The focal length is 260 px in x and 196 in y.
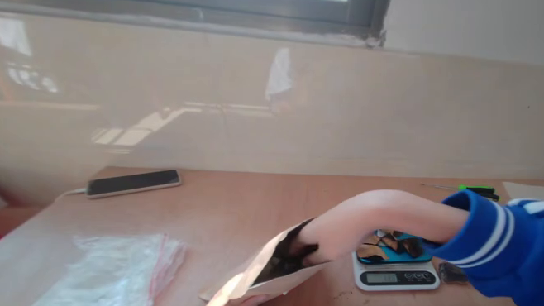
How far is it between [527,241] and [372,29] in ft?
1.714

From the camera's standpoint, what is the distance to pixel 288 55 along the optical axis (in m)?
1.295

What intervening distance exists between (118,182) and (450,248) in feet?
2.252

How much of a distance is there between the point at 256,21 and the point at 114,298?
1.939ft

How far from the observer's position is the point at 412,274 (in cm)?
33.6

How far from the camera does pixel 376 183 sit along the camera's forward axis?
24.36 inches

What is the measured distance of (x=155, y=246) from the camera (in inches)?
17.86

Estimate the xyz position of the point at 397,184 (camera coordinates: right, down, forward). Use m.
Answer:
(0.313, 0.100, 0.612)

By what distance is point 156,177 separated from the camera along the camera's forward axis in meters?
0.700

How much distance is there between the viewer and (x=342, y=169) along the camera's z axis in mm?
641

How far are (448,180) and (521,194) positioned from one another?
21.7 cm

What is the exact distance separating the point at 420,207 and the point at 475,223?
3.8 centimetres

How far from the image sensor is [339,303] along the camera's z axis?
32.5cm

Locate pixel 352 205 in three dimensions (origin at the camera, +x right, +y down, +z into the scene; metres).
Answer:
(0.059, 0.052, 0.188)

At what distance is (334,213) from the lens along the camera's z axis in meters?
0.201

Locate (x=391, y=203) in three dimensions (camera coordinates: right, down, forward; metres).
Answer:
(0.081, 0.045, 0.165)

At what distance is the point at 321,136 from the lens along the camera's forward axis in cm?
67.9

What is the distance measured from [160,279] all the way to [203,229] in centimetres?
13.3
